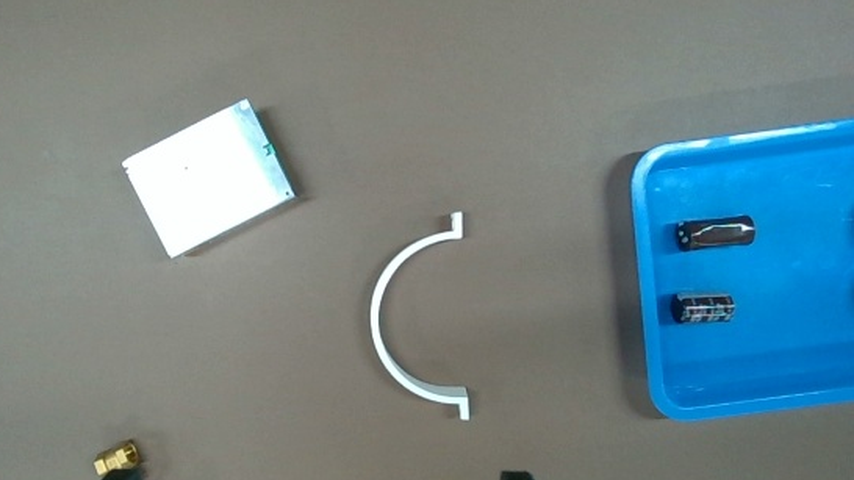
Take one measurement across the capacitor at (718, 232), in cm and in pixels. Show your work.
Physical span: about 6.7 cm
Edges: (677, 237), (754, 229)
Span in the image = sqrt((754 - 677)^2 + (237 - 229)^2) = 77 px
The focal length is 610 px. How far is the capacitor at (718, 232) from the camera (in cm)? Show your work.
Distance = focal length * physical span / span in the image = 610 * 6.7 / 77 = 53.1 cm
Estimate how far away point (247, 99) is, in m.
0.582
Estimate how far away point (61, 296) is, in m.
0.601
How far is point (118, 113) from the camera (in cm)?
58.5
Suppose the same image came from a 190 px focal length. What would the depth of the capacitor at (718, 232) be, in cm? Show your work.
Distance = focal length * physical span / span in the image = 190 * 6.7 / 77 = 16.5 cm
